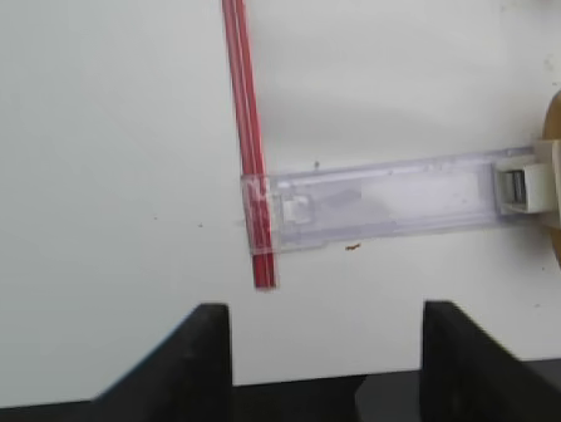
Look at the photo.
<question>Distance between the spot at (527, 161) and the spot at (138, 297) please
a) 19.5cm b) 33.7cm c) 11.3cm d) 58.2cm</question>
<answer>a</answer>
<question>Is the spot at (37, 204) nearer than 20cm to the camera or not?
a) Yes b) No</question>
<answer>b</answer>
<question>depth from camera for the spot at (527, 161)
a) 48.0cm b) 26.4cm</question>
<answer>b</answer>
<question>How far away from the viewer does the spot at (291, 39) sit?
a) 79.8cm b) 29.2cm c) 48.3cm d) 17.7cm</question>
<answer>b</answer>
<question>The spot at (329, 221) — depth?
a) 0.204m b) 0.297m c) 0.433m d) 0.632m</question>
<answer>b</answer>
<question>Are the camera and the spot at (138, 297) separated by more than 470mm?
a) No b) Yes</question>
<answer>a</answer>
